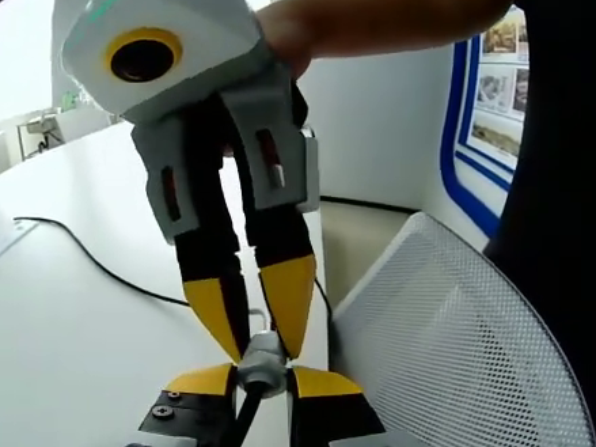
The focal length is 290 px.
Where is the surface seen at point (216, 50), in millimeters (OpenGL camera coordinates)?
(-27, 63, -88)

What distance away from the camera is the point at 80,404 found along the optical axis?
16.7 cm

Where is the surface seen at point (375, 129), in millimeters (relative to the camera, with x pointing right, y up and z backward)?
(660, 780, -2261)

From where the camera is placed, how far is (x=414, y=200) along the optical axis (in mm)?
2526

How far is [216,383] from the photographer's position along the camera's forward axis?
0.09 metres

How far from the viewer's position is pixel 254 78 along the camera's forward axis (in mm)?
117

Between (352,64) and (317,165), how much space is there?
2330 mm

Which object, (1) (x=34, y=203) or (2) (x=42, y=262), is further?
(1) (x=34, y=203)

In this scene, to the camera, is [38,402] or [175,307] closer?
[38,402]

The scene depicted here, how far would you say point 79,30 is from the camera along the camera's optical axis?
5.9cm

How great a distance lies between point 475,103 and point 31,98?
4522 mm

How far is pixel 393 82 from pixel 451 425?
2388mm

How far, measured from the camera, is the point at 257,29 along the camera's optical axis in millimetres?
91

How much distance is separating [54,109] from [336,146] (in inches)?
122.55

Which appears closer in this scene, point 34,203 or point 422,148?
point 34,203

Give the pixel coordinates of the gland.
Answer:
(264, 363)

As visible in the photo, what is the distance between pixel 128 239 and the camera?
0.41 m

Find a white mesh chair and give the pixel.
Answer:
(459, 358)

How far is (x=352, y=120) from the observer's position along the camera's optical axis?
2253 millimetres
